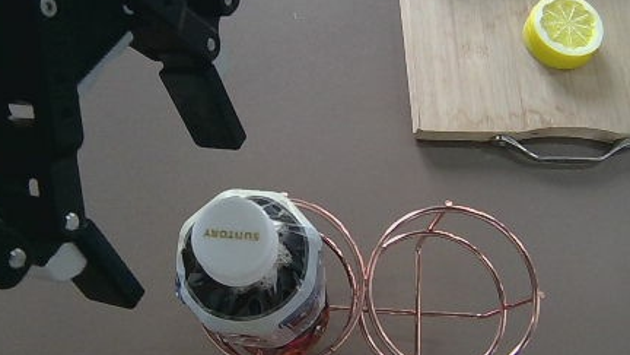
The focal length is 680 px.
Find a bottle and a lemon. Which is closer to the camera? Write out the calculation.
Bottle: pixel (250, 253), depth: about 27.9 cm
Lemon: pixel (563, 28), depth: about 54.0 cm
Compare the depths: 27.9 < 54.0
Answer: bottle
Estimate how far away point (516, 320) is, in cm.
47.6
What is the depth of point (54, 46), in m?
0.156
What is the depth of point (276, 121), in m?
0.516
